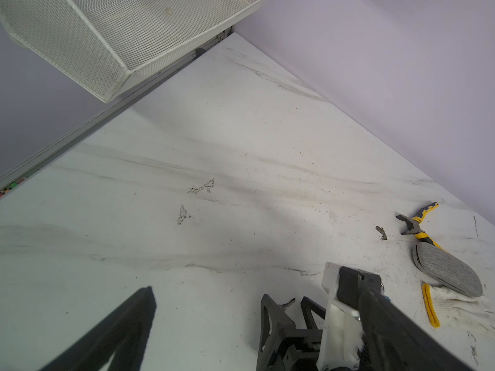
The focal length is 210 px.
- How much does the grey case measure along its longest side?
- 15.7 cm end to end.
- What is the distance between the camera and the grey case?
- Estimated at 41.0 cm.
